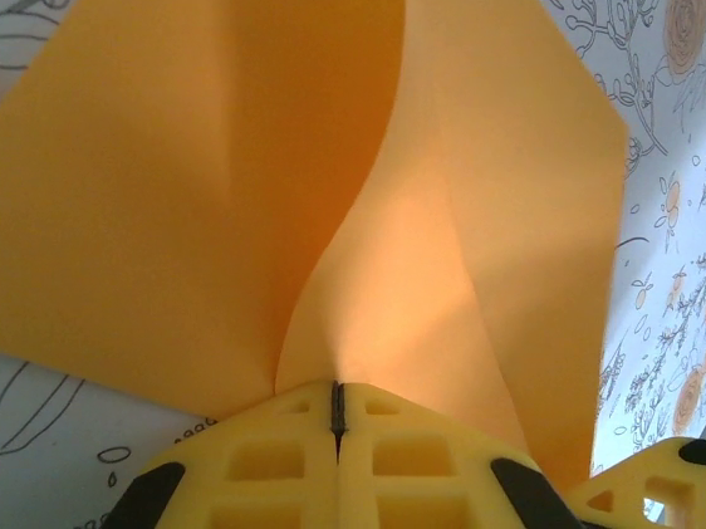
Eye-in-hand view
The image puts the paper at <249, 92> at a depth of 3 inches.
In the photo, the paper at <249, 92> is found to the left of the gripper.
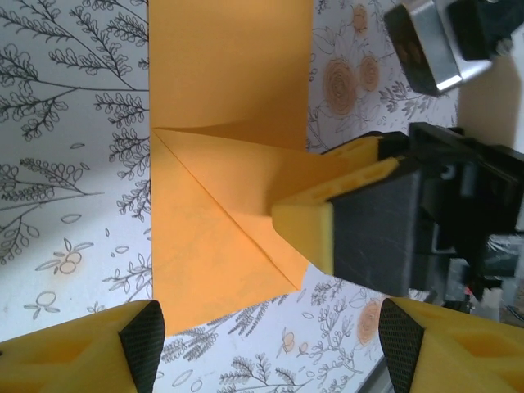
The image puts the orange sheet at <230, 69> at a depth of 6 inches.
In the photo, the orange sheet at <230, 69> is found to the left of the gripper.
